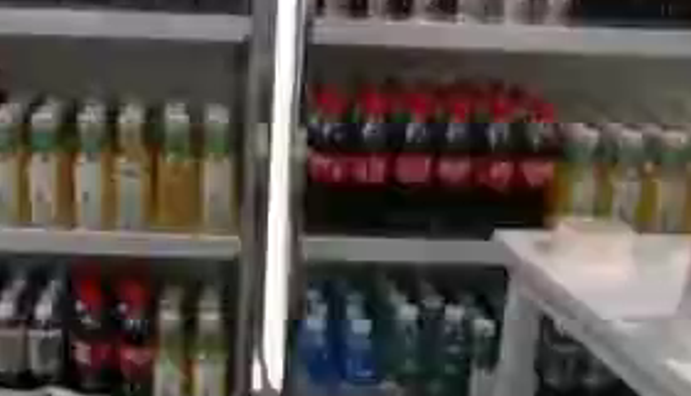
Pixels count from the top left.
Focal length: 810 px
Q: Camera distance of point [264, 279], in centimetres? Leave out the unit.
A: 127
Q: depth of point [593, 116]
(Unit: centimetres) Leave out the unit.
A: 180
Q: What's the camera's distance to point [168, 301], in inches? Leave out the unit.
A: 55
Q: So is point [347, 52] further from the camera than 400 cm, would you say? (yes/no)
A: No
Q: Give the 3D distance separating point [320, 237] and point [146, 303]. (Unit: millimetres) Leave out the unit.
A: 326
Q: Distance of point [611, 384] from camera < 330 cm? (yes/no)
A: Yes
